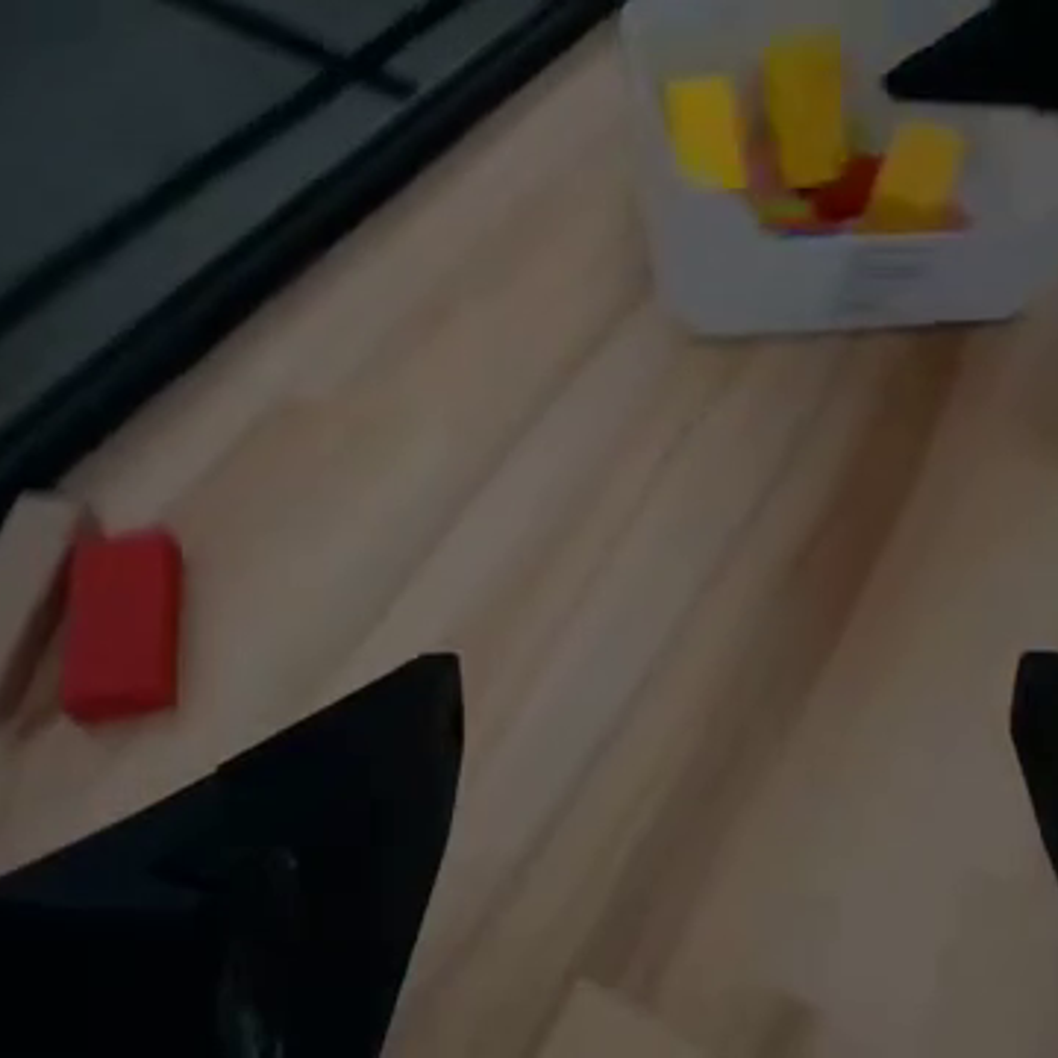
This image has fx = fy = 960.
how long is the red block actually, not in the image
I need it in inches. I make the red block about 2.5 in.
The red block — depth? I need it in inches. The depth is 11.9 in.
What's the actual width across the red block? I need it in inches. I'd say 1.4 in.
